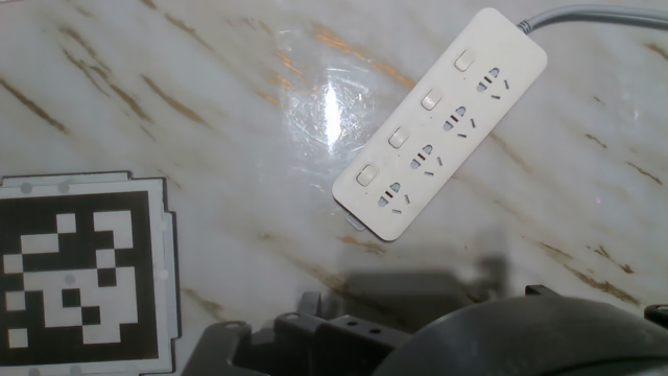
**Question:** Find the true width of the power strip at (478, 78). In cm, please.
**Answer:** That'd be about 7.1 centimeters.

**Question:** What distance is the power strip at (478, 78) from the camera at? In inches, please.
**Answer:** About 15.6 inches from the camera.

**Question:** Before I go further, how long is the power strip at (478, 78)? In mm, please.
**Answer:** Roughly 208 millimeters at its longest.

